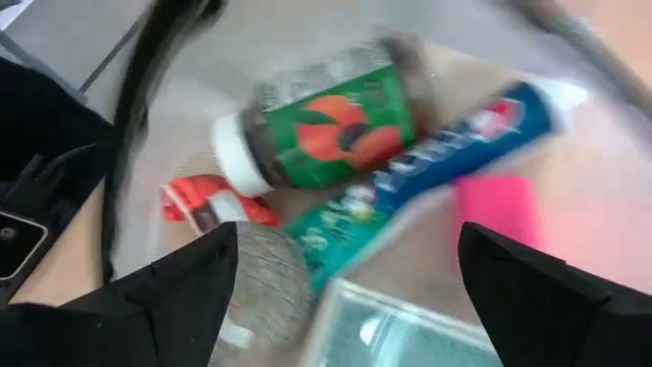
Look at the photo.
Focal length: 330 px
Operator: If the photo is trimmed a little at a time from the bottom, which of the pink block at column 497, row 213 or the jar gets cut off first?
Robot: the pink block
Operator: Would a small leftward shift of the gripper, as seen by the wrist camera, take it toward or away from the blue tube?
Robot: away from
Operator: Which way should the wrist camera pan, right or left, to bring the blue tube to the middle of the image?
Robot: right
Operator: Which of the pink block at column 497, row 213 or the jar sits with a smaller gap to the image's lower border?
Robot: the pink block
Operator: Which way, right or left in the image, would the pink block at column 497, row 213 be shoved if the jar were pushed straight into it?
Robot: right
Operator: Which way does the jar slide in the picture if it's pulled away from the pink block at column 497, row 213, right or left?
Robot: left
